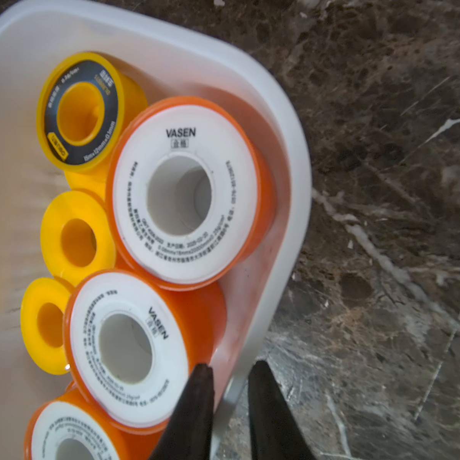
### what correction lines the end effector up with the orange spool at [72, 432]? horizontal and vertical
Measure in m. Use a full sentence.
Lining the jaws up with the orange spool at [72, 432] requires a translation of 0.081 m left and 0.057 m down.

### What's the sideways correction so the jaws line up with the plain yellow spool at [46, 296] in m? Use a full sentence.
The horizontal offset in the image from the tool tip to the plain yellow spool at [46, 296] is 0.116 m left.

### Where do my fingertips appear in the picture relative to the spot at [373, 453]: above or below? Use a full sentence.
In the picture, the fingertips are above the spot at [373, 453].

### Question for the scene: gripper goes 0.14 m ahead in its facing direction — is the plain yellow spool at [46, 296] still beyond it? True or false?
False.

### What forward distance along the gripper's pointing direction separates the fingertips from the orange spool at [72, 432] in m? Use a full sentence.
The approach-axis offset between the TCP and the orange spool at [72, 432] is 0.011 m.

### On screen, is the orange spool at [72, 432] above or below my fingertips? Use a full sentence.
The orange spool at [72, 432] appears below the fingertips in the picture.

